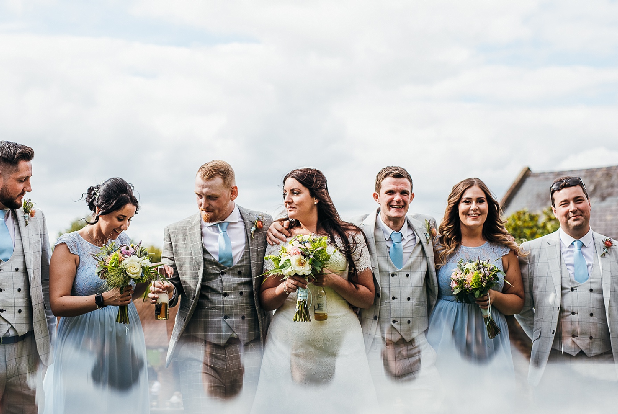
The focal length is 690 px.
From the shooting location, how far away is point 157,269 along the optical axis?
7.12 meters

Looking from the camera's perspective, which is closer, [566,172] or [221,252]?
[221,252]

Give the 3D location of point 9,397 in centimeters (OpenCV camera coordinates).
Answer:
(-308, 196, 703)

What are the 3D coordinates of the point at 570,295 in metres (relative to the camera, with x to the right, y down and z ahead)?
(2.85, 0.96, 7.54)

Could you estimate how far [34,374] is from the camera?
7.14m

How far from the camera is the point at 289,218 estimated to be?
23.7ft

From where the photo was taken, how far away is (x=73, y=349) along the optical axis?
23.3 ft

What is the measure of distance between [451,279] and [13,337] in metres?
4.58

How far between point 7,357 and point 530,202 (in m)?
20.8

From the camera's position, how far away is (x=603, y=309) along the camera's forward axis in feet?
24.6

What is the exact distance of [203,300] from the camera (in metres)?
7.14

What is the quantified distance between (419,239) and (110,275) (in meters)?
3.23

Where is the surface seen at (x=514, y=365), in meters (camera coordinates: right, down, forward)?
(2.24, 1.73, 7.54)

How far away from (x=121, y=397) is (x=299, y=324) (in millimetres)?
2024

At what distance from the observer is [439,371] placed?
7.41 m

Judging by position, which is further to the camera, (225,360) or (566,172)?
(566,172)

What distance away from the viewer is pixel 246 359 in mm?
7195

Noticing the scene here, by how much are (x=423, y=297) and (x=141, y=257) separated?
9.81 feet

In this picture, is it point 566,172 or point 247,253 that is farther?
point 566,172

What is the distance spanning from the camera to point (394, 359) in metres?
7.34

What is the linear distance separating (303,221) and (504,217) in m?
2.24
